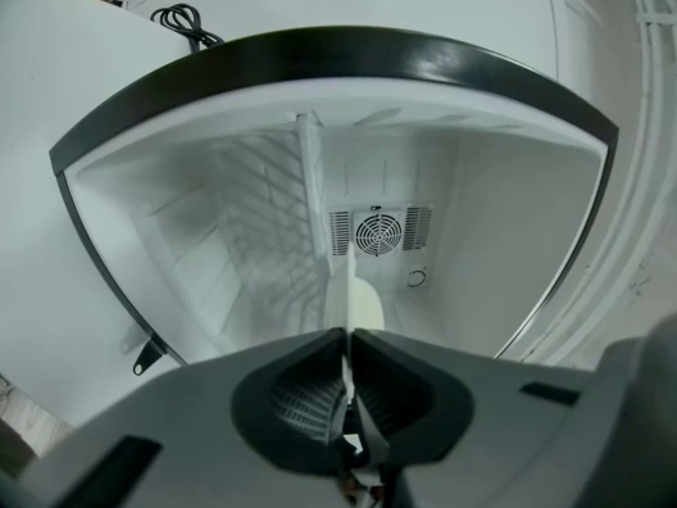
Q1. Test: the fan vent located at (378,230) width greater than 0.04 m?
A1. Yes

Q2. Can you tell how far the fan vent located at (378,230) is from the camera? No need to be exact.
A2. Roughly 0.32 m

